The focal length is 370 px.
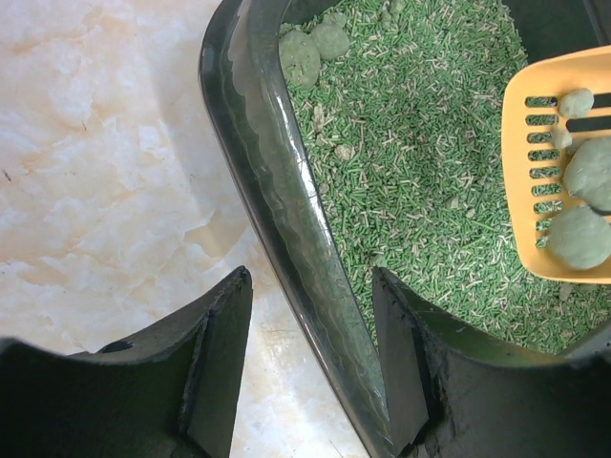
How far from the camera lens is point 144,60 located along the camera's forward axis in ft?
0.81

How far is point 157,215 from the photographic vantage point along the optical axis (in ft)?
0.83

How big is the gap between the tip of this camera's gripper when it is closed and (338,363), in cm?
7.6

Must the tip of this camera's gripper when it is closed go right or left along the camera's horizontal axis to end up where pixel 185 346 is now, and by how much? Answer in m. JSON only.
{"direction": "left", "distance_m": 0.026}

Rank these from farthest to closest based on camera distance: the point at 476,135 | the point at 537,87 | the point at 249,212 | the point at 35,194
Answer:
the point at 476,135 > the point at 35,194 > the point at 249,212 > the point at 537,87

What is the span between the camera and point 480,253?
264mm

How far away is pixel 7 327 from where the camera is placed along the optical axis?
237mm

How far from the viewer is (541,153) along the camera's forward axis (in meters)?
0.17

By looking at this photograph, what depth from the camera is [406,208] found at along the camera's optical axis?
247mm

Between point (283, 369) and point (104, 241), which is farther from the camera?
point (283, 369)

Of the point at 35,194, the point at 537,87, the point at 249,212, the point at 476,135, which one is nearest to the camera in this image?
the point at 537,87

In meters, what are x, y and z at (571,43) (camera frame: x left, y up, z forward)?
(-0.191, 0.136, 0.269)

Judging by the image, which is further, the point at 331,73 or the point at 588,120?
the point at 331,73

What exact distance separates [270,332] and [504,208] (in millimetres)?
189

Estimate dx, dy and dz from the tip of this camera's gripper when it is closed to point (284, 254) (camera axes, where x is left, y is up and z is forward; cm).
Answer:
(1.5, 0.6, 5.1)

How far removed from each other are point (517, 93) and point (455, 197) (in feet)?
0.32

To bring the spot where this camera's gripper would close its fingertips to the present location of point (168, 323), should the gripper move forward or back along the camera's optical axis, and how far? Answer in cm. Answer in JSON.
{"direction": "back", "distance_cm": 5.9}

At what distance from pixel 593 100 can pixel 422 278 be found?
5.32 inches

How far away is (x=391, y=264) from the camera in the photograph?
0.789 ft

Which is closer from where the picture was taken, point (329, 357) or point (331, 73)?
point (329, 357)

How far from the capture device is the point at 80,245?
0.799 feet

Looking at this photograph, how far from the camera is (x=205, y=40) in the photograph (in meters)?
0.19

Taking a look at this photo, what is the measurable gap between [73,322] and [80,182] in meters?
0.09

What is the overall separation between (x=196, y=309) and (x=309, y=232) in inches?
3.50

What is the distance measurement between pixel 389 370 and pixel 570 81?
0.15m

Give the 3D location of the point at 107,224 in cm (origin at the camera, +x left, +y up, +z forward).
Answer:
(13.5, 0.3, 24.6)

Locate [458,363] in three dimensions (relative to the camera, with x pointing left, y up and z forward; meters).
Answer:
(-0.025, -0.023, 0.063)
